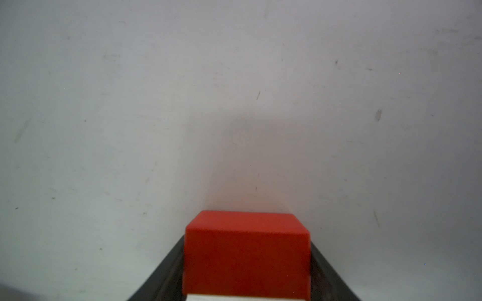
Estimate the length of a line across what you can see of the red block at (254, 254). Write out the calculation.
Real size ≈ 5.7 cm
Edges: (184, 251), (310, 257)
Size in the image = sqrt((310 - 184)^2 + (257 - 251)^2) = 126 px
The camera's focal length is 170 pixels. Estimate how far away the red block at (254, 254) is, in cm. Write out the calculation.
Depth = focal length * real size / size in the image = 170 * 5.7 / 126 = 7.7 cm
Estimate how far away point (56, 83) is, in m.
0.122
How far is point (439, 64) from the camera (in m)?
0.115
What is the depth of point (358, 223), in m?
0.106
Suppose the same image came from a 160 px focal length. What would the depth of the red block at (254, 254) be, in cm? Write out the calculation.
Depth = focal length * real size / size in the image = 160 * 5.7 / 126 = 7.2 cm
